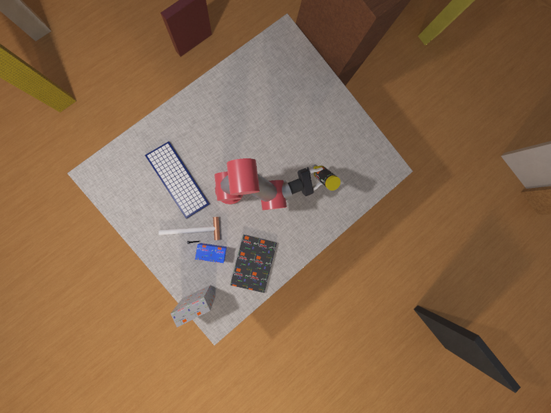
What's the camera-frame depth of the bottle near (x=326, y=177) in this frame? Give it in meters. 1.11 m
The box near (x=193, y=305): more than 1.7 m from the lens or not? no
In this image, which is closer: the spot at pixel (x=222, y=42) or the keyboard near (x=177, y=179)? the keyboard near (x=177, y=179)
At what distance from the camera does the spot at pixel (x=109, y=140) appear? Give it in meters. 1.99 m
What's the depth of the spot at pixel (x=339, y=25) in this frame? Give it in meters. 1.21 m
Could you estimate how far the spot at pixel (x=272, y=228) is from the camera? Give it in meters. 1.37 m
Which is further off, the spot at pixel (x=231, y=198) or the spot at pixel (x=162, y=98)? the spot at pixel (x=162, y=98)
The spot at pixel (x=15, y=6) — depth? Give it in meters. 1.71 m
